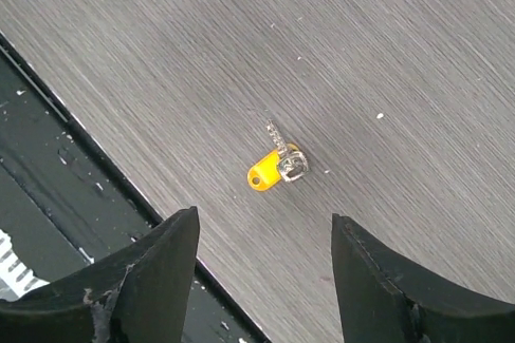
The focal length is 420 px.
What distance lies between the yellow-tagged key at (x=273, y=165) and the tips of the gripper (millimeters)? Answer: about 187 mm
